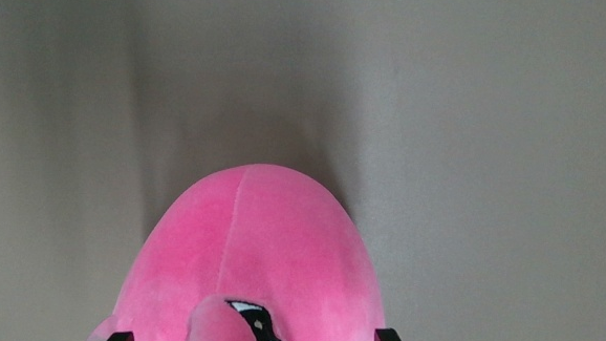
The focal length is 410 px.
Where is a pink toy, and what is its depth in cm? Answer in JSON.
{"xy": [251, 305], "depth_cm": 16.3}
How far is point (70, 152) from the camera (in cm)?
30.6
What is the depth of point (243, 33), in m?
0.285
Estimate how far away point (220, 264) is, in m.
0.175
